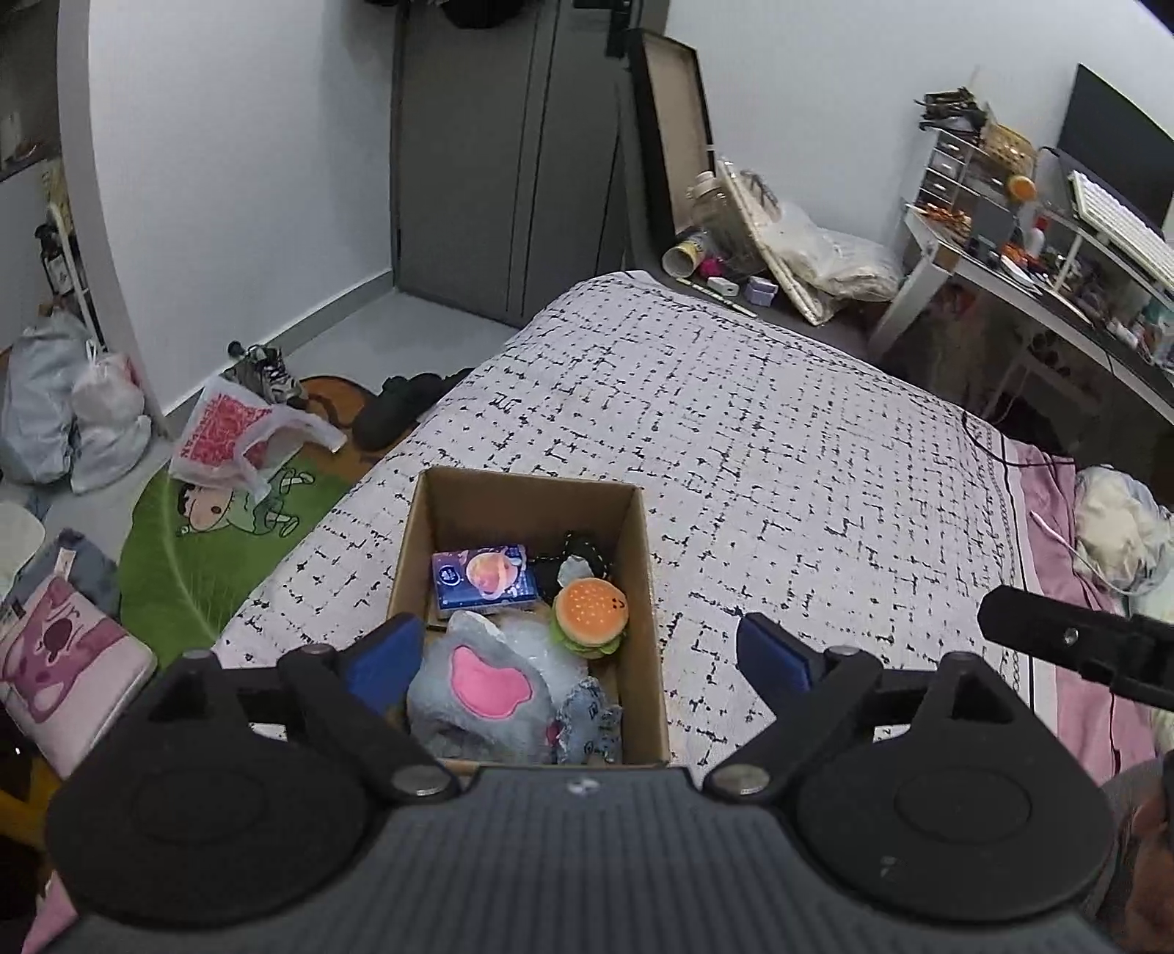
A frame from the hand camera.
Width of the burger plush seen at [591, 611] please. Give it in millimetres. 50 mm
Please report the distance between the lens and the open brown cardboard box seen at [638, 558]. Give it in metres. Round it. 0.36 m
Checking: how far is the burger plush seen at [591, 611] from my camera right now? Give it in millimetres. 351 mm
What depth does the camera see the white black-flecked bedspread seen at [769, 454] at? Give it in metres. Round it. 0.56 m
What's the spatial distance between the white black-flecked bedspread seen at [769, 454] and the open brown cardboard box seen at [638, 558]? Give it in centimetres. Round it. 27 cm
